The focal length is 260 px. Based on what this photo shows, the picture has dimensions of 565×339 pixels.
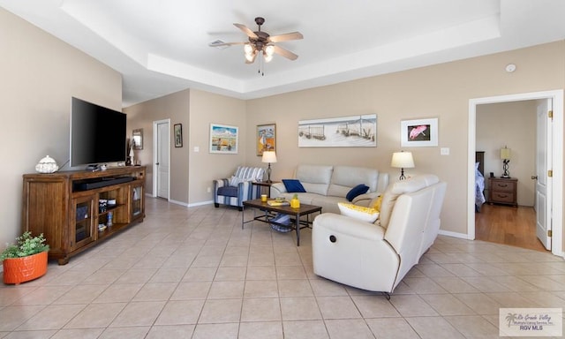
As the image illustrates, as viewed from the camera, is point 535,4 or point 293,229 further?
point 293,229

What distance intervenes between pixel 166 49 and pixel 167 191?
134 inches

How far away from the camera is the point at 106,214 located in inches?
140

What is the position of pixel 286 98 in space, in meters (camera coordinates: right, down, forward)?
(0.09, -1.56, 5.77)

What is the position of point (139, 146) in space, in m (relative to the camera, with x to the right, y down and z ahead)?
(-3.81, -0.63, 7.01)

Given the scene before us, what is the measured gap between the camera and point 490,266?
2.72 metres

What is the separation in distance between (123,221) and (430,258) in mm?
4113

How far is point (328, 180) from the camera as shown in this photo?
487cm

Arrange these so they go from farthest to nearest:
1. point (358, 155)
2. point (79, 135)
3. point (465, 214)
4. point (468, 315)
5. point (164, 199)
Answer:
point (164, 199), point (358, 155), point (465, 214), point (79, 135), point (468, 315)

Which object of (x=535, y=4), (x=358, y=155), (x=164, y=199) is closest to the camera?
(x=535, y=4)

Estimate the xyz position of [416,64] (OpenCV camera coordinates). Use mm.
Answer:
(2013, -1575, 3947)

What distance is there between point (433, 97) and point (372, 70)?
101 cm

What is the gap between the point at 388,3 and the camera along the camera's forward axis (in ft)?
9.41

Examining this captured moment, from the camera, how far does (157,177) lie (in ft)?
22.0

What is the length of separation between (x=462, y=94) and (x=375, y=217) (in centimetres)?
268

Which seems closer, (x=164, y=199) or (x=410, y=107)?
(x=410, y=107)

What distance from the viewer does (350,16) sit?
314 cm

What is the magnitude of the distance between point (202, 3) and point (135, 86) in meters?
3.26

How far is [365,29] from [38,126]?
13.4 feet

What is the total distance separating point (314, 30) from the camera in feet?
11.5

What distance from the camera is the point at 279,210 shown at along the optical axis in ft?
11.4

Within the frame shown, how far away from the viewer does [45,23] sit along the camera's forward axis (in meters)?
2.82
